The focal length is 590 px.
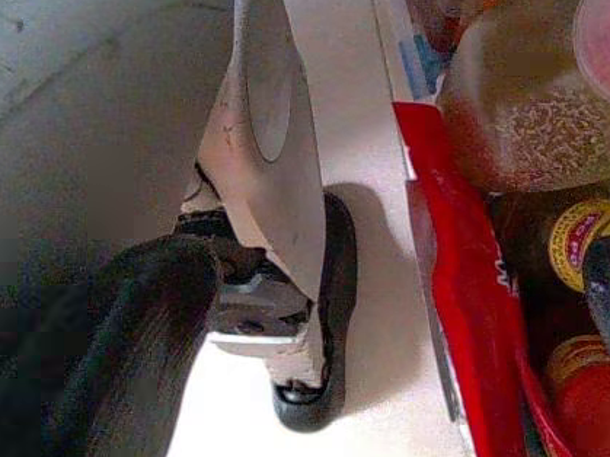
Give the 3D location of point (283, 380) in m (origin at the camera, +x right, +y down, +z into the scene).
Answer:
(-0.018, 0.135, 0.536)

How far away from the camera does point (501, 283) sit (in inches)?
8.20

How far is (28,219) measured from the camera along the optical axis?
0.270ft

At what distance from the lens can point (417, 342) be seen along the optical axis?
0.563 metres

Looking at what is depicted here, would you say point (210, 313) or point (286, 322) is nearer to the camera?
point (210, 313)

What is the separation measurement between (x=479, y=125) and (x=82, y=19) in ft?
0.494

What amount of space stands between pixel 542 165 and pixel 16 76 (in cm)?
16.8

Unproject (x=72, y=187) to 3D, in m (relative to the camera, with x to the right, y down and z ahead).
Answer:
(-0.034, -0.006, 0.090)

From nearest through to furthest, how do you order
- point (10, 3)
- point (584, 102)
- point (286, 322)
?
point (10, 3) < point (584, 102) < point (286, 322)

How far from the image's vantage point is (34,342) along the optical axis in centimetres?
6.8

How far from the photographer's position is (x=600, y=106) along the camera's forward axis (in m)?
0.172

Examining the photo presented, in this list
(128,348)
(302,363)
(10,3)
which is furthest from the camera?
(302,363)

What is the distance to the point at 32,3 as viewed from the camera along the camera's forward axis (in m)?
0.098

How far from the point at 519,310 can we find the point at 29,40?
175 mm

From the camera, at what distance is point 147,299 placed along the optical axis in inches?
2.98

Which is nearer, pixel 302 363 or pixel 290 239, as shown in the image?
pixel 290 239

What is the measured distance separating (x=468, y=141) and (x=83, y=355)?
186mm

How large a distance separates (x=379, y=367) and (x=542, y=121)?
0.415m

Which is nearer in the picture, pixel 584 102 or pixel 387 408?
pixel 584 102

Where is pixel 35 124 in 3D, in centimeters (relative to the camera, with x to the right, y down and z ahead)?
(-3.7, -1.5, 8.6)

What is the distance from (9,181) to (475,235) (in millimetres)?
169

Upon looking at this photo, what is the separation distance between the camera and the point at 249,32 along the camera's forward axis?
17.5cm

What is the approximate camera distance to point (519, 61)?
0.190 metres
